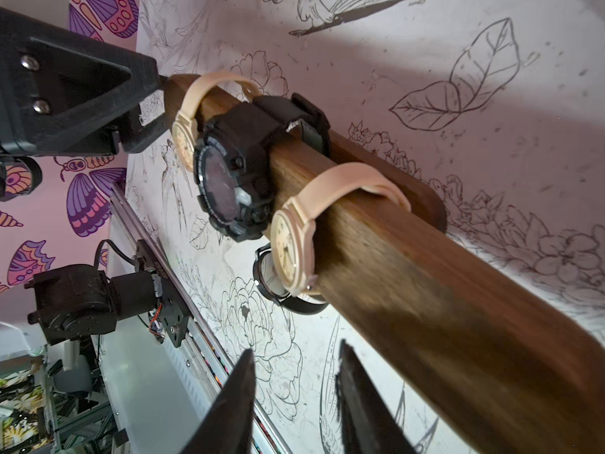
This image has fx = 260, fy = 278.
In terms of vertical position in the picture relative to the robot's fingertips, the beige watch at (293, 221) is further up.
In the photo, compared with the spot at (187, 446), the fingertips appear higher.
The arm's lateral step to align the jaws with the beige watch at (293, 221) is 2 millimeters to the left.
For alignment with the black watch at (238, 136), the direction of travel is left.
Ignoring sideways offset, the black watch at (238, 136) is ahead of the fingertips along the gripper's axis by 57 millimeters.
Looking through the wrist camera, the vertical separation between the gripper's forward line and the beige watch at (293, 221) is 40 millimeters up.
